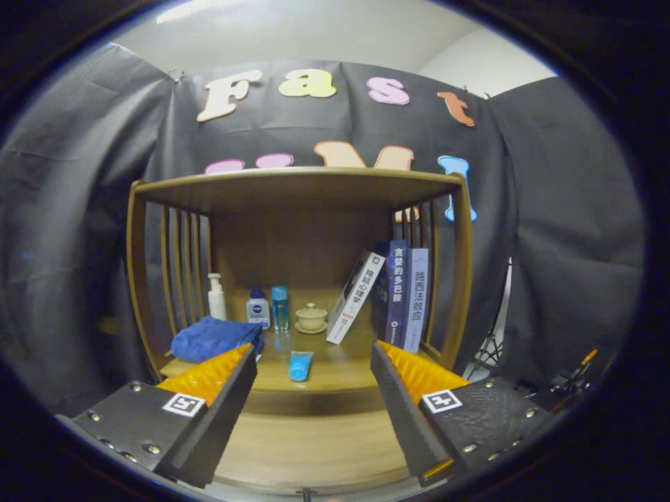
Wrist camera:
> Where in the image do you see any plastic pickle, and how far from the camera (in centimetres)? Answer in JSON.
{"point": null, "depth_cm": null}
